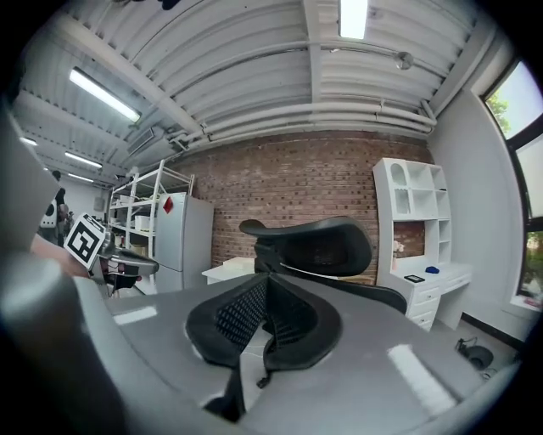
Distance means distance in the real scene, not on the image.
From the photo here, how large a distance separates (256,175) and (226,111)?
1.159 metres

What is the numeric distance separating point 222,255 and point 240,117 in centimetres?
185.3

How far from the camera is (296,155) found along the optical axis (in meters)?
1.604

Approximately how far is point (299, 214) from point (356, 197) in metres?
0.721

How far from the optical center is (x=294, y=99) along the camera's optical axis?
4.719 feet

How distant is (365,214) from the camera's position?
4.305 feet

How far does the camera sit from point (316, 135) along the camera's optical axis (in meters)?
1.572

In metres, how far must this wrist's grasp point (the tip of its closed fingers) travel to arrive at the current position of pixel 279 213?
1.460

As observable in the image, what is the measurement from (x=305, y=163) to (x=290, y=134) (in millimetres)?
526

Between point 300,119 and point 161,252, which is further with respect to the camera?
point 300,119

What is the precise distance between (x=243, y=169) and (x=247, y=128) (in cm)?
57.3

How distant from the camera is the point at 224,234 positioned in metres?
1.711

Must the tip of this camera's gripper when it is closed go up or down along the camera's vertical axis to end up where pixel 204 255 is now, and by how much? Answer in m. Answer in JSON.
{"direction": "down", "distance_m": 0.492}

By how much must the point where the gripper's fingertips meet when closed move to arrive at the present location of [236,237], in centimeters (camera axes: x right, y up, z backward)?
(-46.4, -26.6, -155.4)

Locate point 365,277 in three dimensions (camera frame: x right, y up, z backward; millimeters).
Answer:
(1072, -732, -1188)

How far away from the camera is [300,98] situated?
141.4cm

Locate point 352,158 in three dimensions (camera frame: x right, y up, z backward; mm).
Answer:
(1042, 709, -1418)

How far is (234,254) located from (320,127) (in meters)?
2.086

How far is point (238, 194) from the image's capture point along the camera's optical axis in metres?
1.731

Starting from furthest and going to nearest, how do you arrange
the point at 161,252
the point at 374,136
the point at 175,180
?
the point at 175,180 > the point at 374,136 > the point at 161,252

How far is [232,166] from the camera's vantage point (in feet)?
5.973

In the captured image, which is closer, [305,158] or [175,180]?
[305,158]

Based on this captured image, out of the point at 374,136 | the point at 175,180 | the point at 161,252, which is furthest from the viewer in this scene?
the point at 175,180

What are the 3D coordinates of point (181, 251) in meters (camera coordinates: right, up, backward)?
(-0.954, -0.409, -1.175)

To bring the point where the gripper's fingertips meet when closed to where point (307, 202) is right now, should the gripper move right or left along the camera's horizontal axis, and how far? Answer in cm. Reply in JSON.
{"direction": "right", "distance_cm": 43.7}

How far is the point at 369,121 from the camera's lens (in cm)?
125.8

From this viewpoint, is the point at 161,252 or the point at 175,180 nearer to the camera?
the point at 161,252
